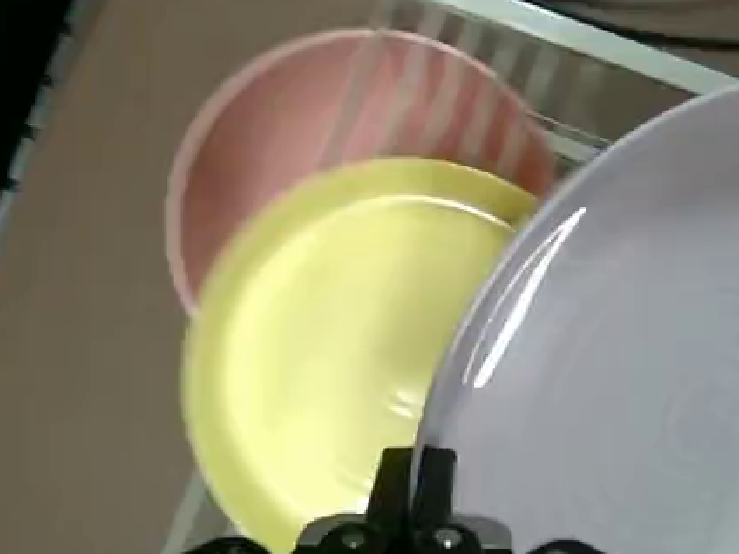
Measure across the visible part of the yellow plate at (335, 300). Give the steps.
Real size ≈ 17.6 cm
Opposite edges: (230, 516), (412, 160)
Size in pixels = √((412 − 230)² + (516 − 160)²) = 400 px
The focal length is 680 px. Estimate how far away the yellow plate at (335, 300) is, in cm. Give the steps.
Depth = focal length × real size / size in pixels = 680 × 17.6 / 400 = 29.9 cm
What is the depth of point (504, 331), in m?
0.156
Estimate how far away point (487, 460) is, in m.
0.162
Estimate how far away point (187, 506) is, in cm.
46.9
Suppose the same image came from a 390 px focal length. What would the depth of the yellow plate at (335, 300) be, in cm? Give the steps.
Depth = focal length × real size / size in pixels = 390 × 17.6 / 400 = 17.2 cm
